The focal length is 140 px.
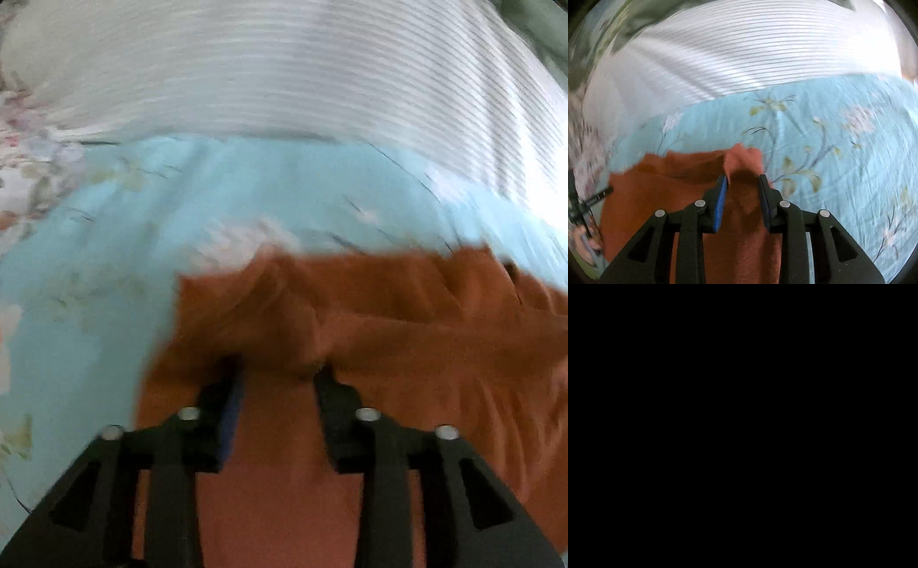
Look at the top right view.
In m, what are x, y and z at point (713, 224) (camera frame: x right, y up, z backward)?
(-0.016, -0.045, -0.065)

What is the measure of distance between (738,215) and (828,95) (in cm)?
26.2

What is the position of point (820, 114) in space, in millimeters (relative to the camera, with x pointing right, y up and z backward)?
(129, 50, -190)

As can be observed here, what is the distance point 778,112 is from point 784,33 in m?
0.216

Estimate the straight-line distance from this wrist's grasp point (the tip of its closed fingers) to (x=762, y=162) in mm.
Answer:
53

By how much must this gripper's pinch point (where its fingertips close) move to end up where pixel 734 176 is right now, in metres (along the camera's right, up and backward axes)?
(-0.008, 0.004, -0.008)

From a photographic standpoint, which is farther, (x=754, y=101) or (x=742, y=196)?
(x=754, y=101)

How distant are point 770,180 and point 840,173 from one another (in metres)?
0.087

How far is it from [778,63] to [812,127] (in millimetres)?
167

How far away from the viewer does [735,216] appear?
0.383 ft

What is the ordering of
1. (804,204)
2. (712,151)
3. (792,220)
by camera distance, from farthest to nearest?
(712,151) > (804,204) > (792,220)

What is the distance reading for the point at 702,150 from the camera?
0.754ft

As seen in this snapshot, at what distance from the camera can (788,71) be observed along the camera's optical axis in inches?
10.03

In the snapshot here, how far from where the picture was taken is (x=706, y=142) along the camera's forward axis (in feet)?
0.787

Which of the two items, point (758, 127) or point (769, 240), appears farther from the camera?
point (758, 127)

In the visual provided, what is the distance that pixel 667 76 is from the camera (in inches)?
11.72

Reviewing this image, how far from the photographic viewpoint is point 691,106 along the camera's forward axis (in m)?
0.324

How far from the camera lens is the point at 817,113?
19.4 centimetres

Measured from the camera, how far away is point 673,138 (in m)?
0.279

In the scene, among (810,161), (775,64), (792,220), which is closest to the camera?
(792,220)

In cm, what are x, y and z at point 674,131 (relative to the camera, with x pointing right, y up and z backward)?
(-15.8, 3.3, -29.2)

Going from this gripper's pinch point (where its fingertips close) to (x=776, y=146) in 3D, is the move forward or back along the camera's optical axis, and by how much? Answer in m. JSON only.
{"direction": "forward", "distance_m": 0.053}

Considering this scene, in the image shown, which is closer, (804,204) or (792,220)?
(792,220)

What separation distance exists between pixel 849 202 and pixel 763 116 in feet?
0.613

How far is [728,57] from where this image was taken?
0.886 feet

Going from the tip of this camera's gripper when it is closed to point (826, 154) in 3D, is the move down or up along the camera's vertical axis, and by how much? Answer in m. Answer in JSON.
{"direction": "up", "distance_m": 0.024}

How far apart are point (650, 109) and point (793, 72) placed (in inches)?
16.31
